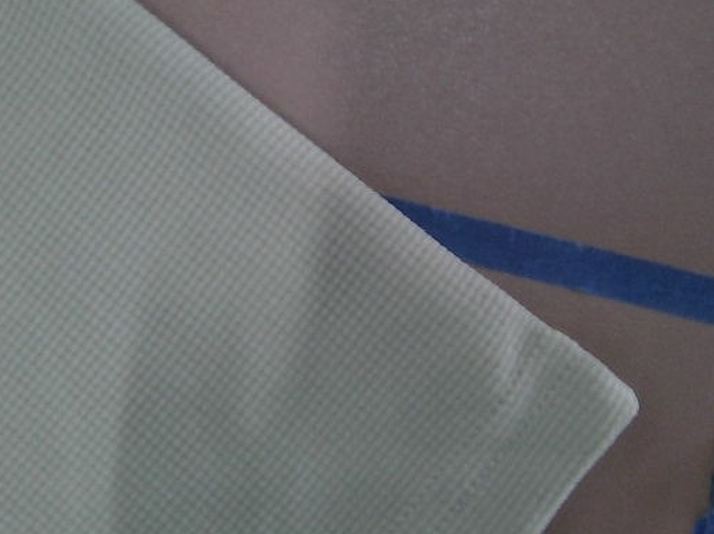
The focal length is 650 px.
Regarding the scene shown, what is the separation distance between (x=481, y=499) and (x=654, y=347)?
0.049m

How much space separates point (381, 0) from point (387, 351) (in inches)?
3.00

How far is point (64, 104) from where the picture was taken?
0.143m

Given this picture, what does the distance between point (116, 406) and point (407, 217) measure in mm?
75

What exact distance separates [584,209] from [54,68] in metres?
0.119

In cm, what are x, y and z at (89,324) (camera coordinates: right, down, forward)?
(-5.8, 1.3, 14.3)

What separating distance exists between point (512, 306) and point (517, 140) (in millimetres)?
36

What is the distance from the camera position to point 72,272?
5.62 inches

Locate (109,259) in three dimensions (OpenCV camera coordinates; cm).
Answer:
(-5.4, -0.2, 14.3)

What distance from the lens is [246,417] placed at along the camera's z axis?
0.142 meters

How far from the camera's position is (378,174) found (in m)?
0.142

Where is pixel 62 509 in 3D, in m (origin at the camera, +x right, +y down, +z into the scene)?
(-0.064, 0.053, 0.143)

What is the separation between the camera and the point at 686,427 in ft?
0.458

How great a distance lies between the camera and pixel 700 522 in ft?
0.458

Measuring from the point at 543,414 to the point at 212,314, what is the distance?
75 mm

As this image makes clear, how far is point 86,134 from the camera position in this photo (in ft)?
0.468

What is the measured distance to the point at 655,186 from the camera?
0.458ft

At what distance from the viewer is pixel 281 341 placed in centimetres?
14.2
